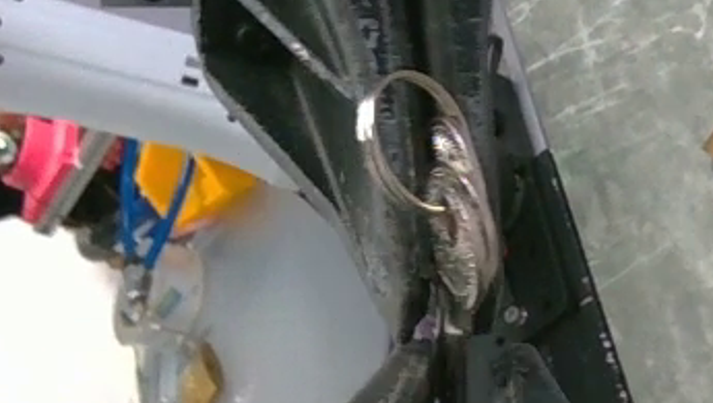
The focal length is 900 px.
Does the camera see point [67, 108] from a shorter distance than point [453, 218]? Reply YES or NO.
NO
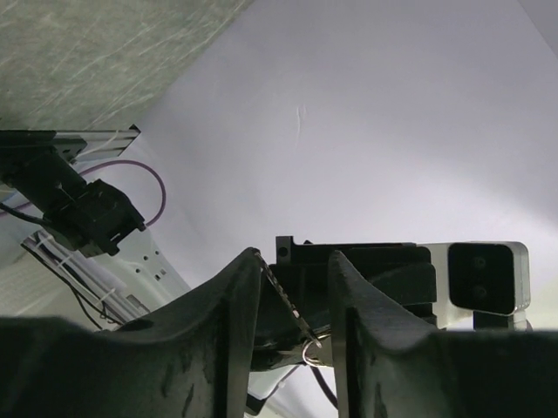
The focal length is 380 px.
Does the camera see point [357, 81] from a shorter distance than point [142, 325]? Reply YES or NO.
NO
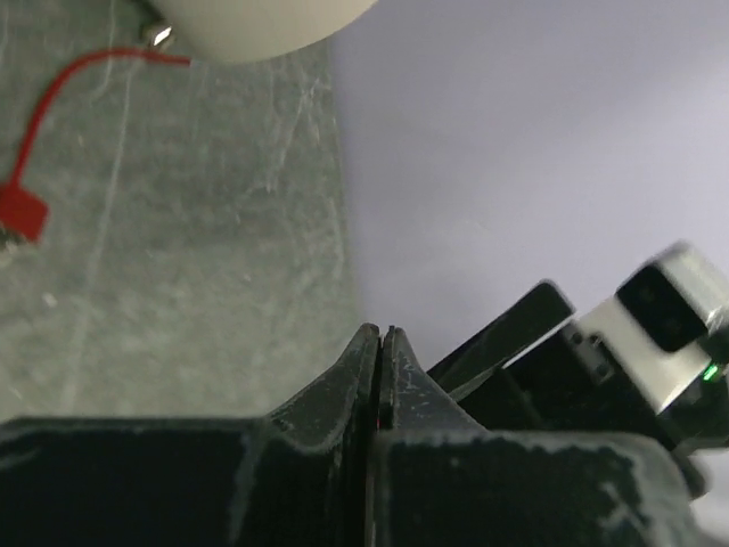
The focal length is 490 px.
Does the camera see point [545, 354] from a shorter distance than point [108, 394]? Reply YES or NO.
YES
